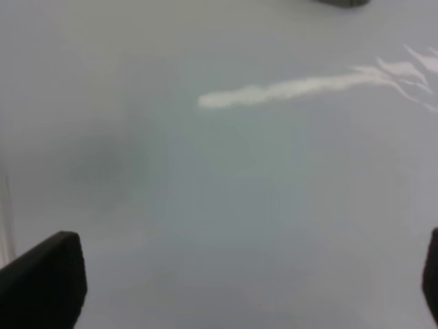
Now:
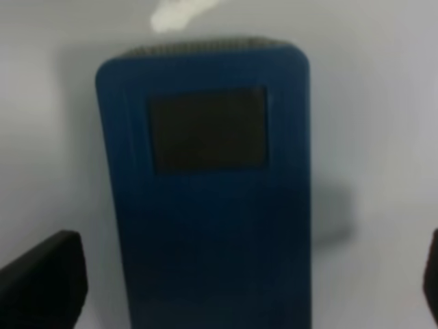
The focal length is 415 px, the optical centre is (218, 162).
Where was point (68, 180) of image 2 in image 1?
out of view
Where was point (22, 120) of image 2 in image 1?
out of view
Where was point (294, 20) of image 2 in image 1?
out of view
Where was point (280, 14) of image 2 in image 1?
out of view
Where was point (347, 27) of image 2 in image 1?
out of view
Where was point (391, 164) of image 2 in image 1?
out of view
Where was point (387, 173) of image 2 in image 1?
out of view
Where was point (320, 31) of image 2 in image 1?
out of view
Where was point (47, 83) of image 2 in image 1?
out of view
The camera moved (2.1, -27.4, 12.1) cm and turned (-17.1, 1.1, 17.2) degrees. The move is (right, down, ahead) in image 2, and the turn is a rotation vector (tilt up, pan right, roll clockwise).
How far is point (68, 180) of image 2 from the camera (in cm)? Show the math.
In image 1: out of view, so can't triangulate
Estimated depth ~ 14.0 cm
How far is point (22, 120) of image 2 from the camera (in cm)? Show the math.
In image 1: out of view, so can't triangulate
Estimated depth ~ 13.6 cm
